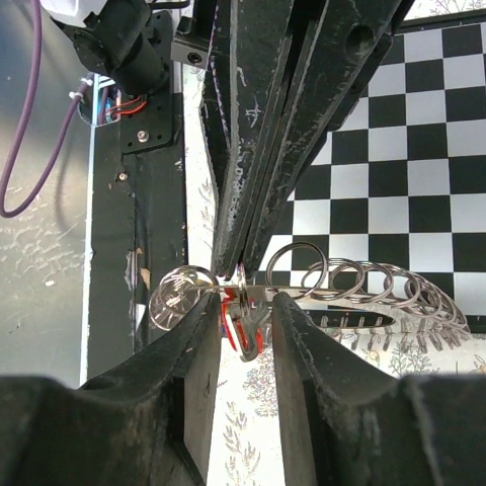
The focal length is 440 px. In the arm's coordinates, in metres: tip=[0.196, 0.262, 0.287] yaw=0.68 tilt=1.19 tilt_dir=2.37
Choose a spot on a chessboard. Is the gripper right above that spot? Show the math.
Chessboard: pixel (454, 186)
Where the gripper would land: (336, 351)
Error right in the image ≈ 0.114 m
Error up in the image ≈ 0.141 m
Image right, in the arm's axes = (cos(yaw), sin(yaw)) = (cos(0.68), sin(0.68)) = (0.778, 0.629)
Image up, in the arm's axes = (-sin(yaw), cos(yaw)) = (-0.629, 0.778)
Move = error right × image right + error up × image up = 0.114 × (0.778, 0.629) + 0.141 × (-0.629, 0.778) = (0.000, 0.181) m
Target = tip + move = (0.196, 0.262) + (0.000, 0.181) = (0.196, 0.443) m
Length of the move = √(0.000² + 0.181²) = 0.181 m
Lined up (within 0.02 m)? 0.181 ≥ 0.02, so no
